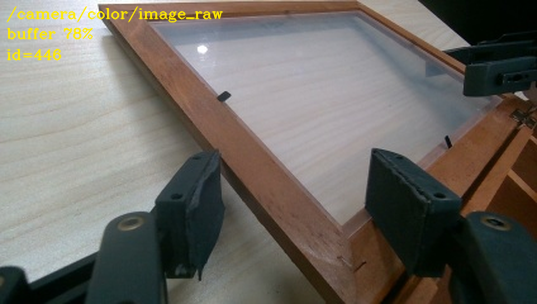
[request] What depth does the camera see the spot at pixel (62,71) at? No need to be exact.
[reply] ~139 mm.
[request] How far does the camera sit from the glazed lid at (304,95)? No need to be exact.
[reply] ~196 mm.
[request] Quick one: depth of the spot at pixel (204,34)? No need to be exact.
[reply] ~190 mm.
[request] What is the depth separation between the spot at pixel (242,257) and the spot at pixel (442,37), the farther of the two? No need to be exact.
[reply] ~285 mm.
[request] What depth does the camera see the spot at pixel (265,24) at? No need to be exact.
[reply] ~230 mm.
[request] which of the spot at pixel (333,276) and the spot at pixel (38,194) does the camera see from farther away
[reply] The spot at pixel (38,194).
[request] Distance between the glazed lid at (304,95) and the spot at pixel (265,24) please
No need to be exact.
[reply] ~80 mm.
